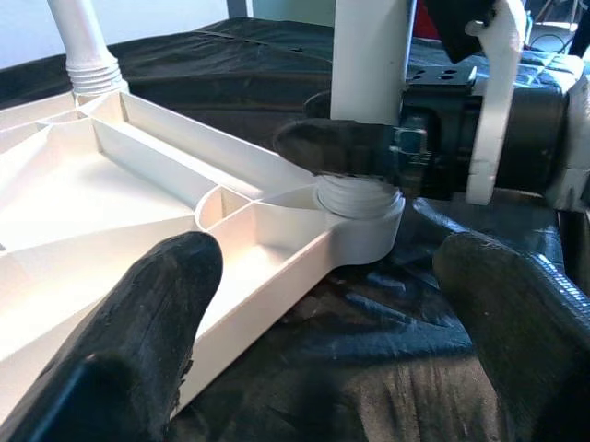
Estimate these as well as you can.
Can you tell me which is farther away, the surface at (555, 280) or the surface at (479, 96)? the surface at (479, 96)
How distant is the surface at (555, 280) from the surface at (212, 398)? approximately 5.1 inches
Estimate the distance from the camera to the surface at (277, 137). approximately 7.1 inches
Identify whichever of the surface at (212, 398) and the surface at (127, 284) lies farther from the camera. the surface at (212, 398)
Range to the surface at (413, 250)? approximately 8.2 inches
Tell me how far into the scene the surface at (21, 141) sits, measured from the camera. approximately 11.8 inches
